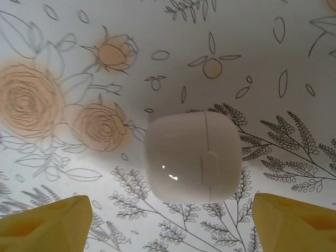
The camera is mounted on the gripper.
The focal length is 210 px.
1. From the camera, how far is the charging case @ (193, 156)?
9.0 centimetres
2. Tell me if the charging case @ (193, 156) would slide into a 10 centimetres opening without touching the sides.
yes
